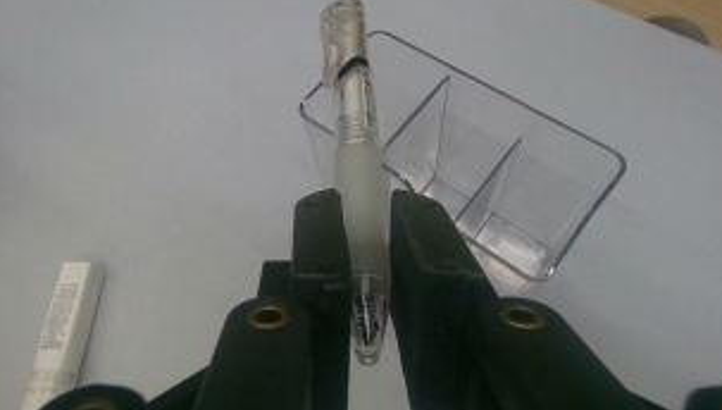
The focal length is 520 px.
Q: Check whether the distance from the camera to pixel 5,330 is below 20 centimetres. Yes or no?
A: No
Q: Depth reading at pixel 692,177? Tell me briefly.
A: About 32.3 centimetres.
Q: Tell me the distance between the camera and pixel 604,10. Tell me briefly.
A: Close to 38.3 centimetres.
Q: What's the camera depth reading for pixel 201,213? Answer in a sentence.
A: I'd say 32.7 centimetres.
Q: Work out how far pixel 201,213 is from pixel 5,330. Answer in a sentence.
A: I'd say 13.8 centimetres.
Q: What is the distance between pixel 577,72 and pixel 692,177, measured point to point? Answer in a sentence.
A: The distance is about 9.5 centimetres.
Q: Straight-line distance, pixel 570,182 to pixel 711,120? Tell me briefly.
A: Around 15.8 centimetres, point to point.
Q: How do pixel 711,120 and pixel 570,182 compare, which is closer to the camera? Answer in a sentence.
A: Pixel 570,182 is closer.
